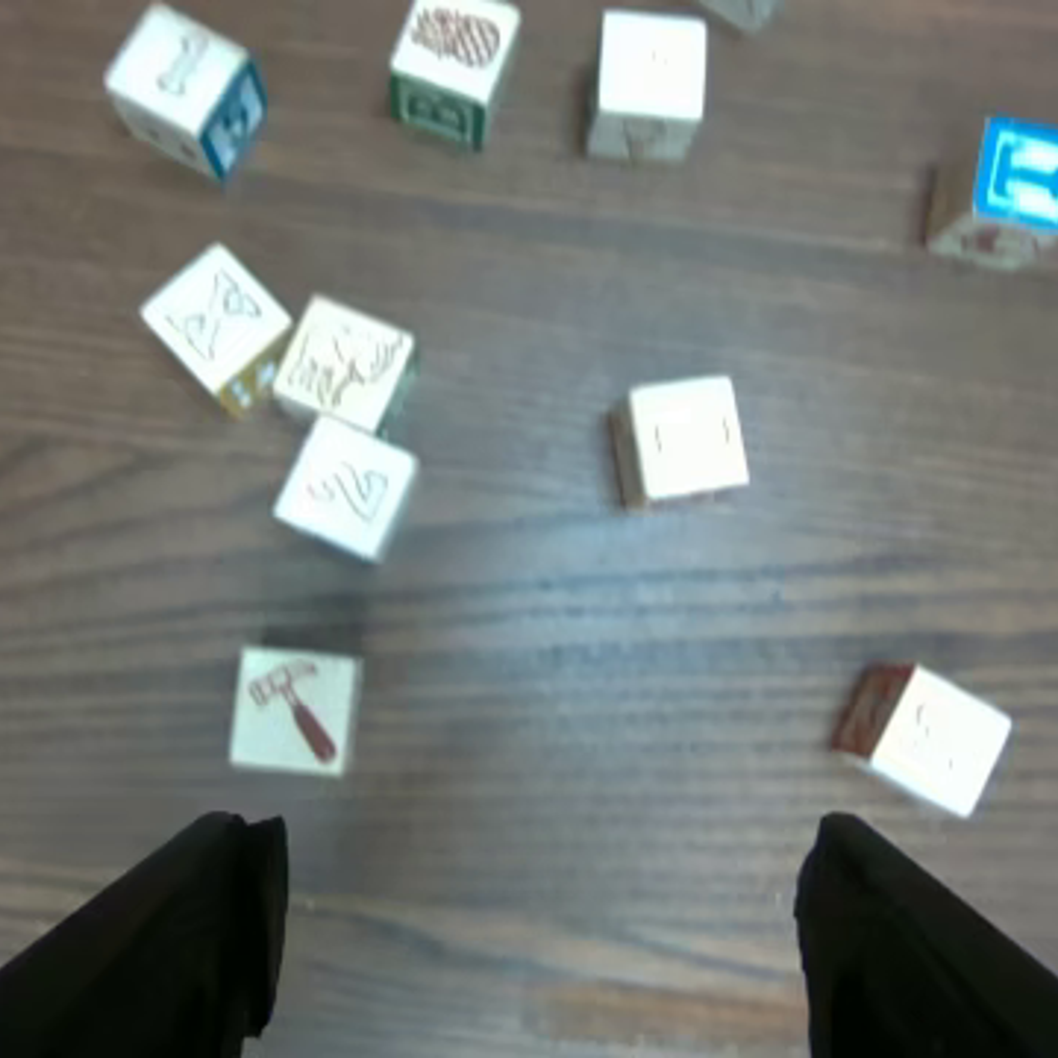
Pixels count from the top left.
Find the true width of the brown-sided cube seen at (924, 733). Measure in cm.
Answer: 4.3 centimeters.
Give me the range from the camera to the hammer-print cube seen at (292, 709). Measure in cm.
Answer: 24.9 centimeters.
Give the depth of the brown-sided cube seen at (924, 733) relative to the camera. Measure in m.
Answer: 0.257 meters.
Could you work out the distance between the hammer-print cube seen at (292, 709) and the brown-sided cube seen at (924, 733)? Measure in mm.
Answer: 169 millimeters.
